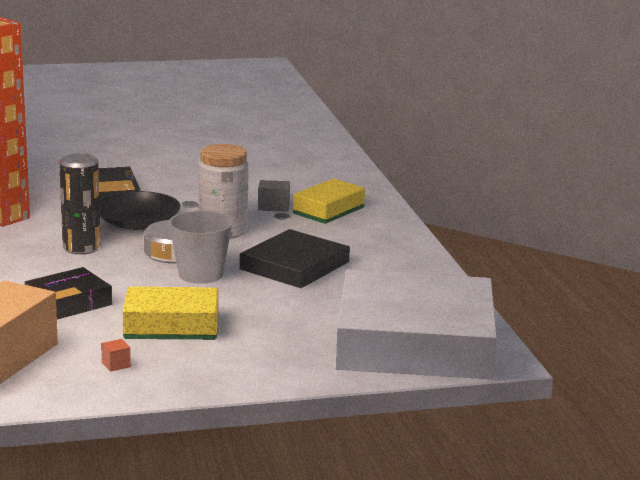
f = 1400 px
The bowl at [137, 209] closer than the sponge at [171, 313]? (yes/no) no
Point [392, 171] closer than point [39, 303]? (yes/no) no
The block at [116, 355] closer than point [31, 206]? (yes/no) yes
Point [33, 156] closer than the cup at [200, 244]? (yes/no) no
Point [638, 155] closer than point [146, 335]? (yes/no) no
Quick one: depth of point [119, 375]? Use a full sentence. From the viewpoint of this photo, point [119, 375] is 1.6 meters away.
Between the bowl at [137, 209] and the block at [116, 355], how far is it? Use a full sentence. The distance from the block at [116, 355] to the bowl at [137, 209] is 0.5 meters.
